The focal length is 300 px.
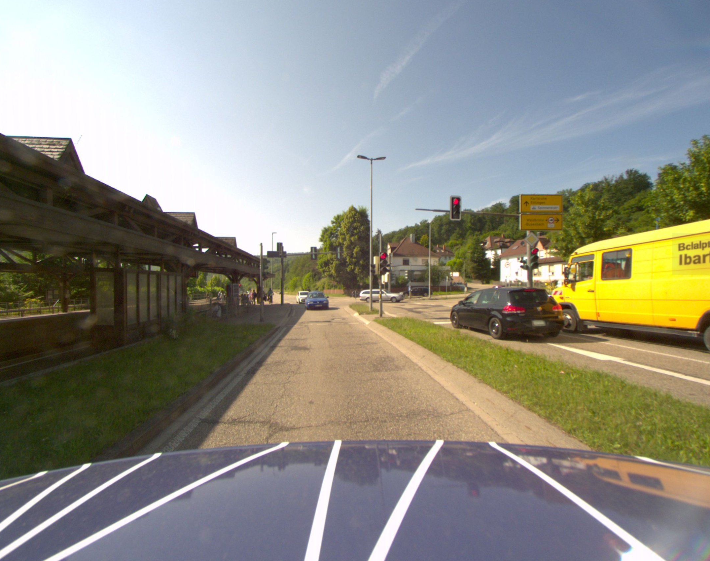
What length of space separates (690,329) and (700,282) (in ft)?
3.18

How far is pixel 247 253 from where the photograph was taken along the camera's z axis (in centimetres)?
2532

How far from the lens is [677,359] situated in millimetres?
6633

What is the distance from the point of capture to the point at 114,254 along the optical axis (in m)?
8.37

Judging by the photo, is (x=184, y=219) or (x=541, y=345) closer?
(x=541, y=345)

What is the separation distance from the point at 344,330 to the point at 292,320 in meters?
5.09

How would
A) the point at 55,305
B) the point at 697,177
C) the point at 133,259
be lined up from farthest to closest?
the point at 55,305 > the point at 697,177 > the point at 133,259

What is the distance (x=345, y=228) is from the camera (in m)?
56.9

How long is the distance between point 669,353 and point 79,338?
2203cm

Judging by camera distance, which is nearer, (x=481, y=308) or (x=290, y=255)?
(x=481, y=308)

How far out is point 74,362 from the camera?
7885mm

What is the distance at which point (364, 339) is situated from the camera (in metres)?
9.92

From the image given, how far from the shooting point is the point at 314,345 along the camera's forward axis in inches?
347

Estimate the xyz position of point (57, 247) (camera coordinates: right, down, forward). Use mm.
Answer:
(-7176, -789, 6876)

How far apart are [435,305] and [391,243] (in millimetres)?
41606

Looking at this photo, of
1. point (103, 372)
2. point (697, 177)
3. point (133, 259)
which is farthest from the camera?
point (697, 177)

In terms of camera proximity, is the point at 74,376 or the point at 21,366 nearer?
the point at 74,376

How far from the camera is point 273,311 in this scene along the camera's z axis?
74.7 ft

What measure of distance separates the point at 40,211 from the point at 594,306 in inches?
528

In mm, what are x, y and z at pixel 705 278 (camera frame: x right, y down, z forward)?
(6866, -30, 6331)

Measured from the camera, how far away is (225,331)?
36.4 feet

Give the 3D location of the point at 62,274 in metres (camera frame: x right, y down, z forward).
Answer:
(-23.30, -0.51, 22.66)

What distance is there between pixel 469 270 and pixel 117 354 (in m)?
82.4
